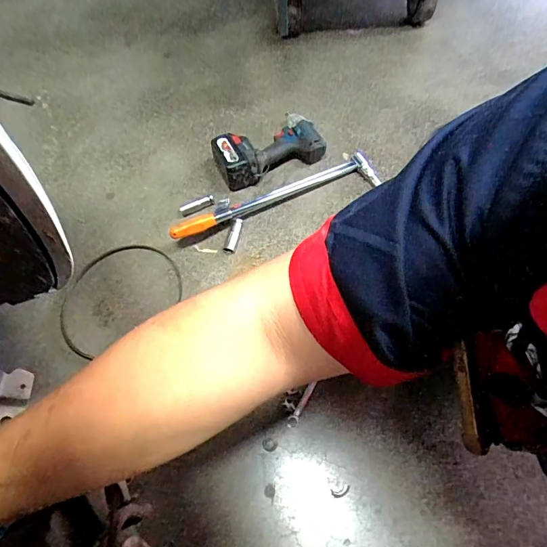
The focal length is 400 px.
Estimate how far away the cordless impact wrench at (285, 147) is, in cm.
95.1
